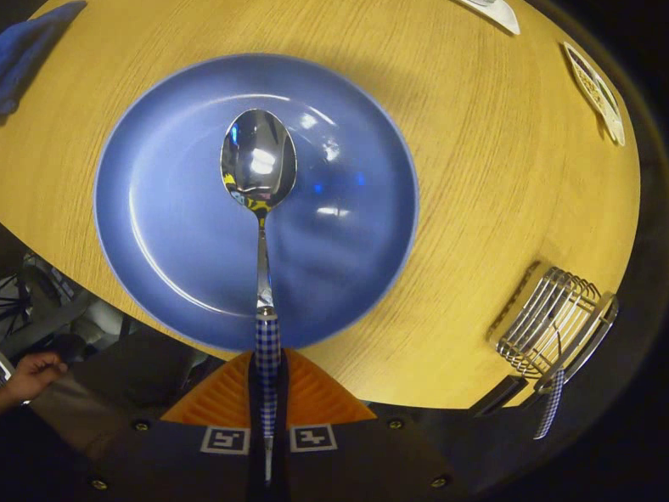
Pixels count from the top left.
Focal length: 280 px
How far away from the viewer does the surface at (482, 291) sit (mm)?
Close to 218 mm.
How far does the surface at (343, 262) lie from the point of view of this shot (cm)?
18.3 cm.
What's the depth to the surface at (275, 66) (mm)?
The depth is 131 mm.
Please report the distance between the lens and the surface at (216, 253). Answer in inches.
Close to 6.9 in.
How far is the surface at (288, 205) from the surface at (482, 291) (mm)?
Best guess: 182 mm.
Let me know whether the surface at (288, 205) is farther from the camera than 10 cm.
Yes.
